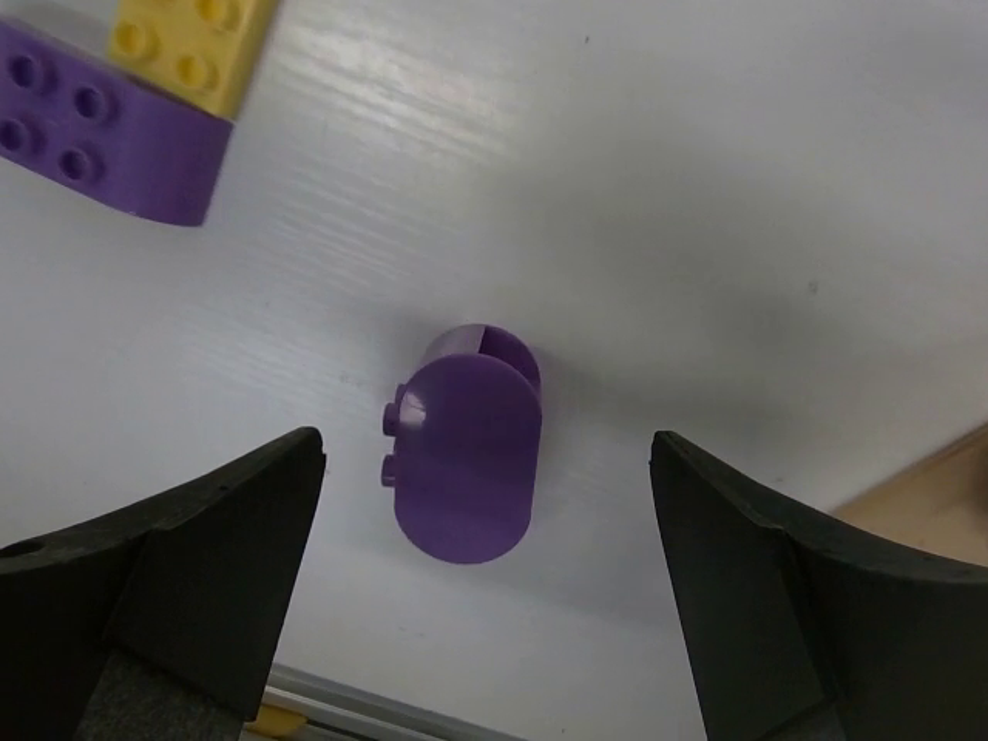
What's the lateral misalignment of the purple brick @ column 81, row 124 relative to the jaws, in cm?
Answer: About 10 cm left, I think.
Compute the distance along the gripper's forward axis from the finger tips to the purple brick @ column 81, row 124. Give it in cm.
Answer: 6 cm.
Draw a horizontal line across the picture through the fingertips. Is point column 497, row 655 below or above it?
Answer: Point column 497, row 655 appears below the fingertips in the picture.
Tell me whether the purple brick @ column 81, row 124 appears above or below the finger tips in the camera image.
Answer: The purple brick @ column 81, row 124 appears above the finger tips in the camera image.
